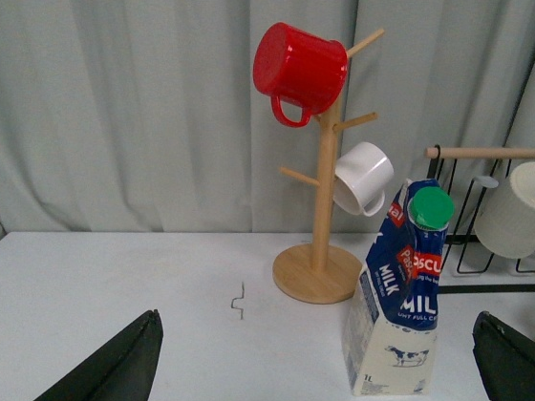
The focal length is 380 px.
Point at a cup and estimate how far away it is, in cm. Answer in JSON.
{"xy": [364, 170], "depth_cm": 44.7}
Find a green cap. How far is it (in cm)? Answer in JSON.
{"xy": [432, 206], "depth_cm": 26.6}
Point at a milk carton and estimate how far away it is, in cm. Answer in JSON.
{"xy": [389, 335], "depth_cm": 30.2}
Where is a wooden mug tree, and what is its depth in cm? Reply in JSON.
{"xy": [317, 271], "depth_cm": 50.9}
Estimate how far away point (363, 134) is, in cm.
50.2
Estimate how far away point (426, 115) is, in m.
0.506
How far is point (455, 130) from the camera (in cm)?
52.5
